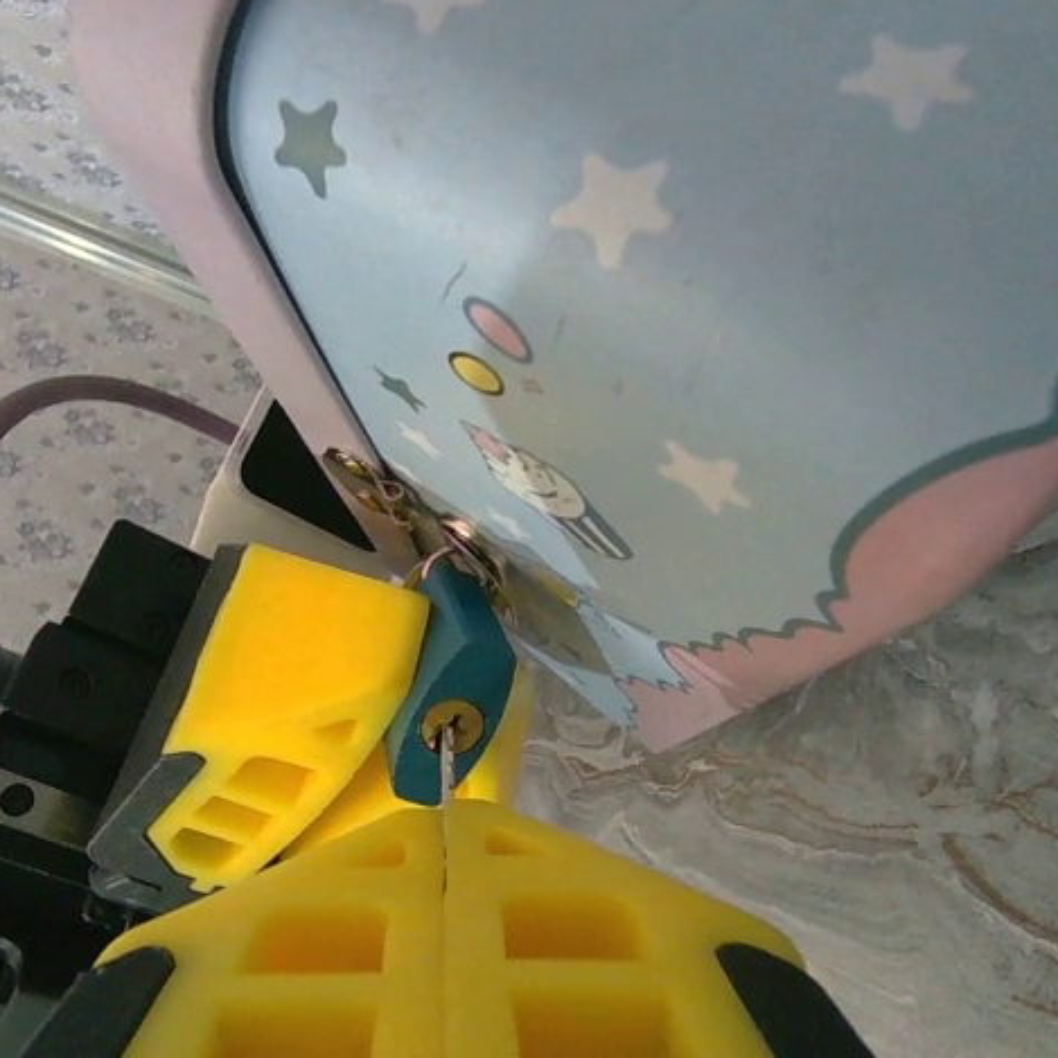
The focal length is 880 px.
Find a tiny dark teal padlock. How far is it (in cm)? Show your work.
Pixel: (468, 662)
Edges: (414, 680), (507, 700)
Span in pixels = sqrt((507 - 414)^2 + (700 - 680)^2) = 95 px
Real span ≈ 1.3 cm
Distance from the camera = focal length * real span / span in pixels = 880 * 1.3 / 95 = 12.0 cm
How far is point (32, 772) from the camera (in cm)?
16.9
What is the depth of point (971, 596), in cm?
18.7
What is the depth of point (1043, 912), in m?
0.154
